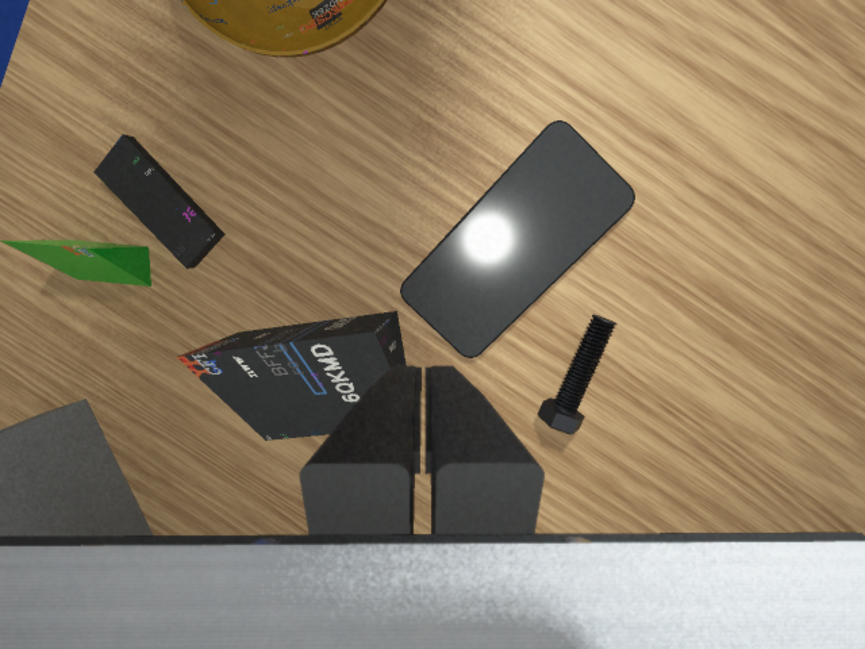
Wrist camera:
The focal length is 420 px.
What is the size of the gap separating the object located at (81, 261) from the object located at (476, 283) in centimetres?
18.2 cm
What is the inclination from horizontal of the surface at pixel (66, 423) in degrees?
90 deg
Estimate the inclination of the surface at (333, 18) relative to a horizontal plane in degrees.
32 deg
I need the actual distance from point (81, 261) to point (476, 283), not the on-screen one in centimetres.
25.5 cm
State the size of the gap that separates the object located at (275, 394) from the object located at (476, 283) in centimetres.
1.0 cm
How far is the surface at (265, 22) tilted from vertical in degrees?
56 deg
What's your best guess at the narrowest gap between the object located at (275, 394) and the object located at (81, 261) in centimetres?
7.1 cm
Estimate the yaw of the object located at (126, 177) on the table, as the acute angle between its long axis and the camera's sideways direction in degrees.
47 deg
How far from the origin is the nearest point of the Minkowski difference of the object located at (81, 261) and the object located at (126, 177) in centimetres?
1.5 cm
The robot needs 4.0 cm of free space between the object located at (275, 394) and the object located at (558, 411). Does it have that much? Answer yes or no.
yes
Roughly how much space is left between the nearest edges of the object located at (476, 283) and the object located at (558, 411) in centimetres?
3.0 cm
